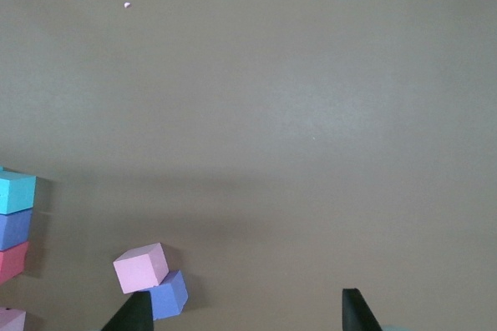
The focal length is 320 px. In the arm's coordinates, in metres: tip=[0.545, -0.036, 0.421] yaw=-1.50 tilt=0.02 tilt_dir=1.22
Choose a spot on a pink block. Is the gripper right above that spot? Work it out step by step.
Pink block: pixel (142, 267)
Going straight down, the gripper lands at: (265, 184)
Gap right in the image ~ -0.207 m
Gap up in the image ~ -0.131 m
Image right, in the arm's axes = (cos(yaw), sin(yaw)) = (cos(-1.50), sin(-1.50)) = (0.071, -0.997)
Image up, in the arm's axes = (-sin(yaw), cos(yaw)) = (0.997, 0.071)
Move = gap right * image right + gap up * image up = -0.207 * (0.071, -0.997) + (-0.131) * (0.997, 0.071) = (-0.145, 0.197) m
Target = tip + move = (0.545, -0.036) + (-0.145, 0.197) = (0.400, 0.161) m
Length of the move = sqrt((-0.145)**2 + 0.197**2) = 0.245 m
Lined up (within 0.02 m)? 0.245 >= 0.02, so no
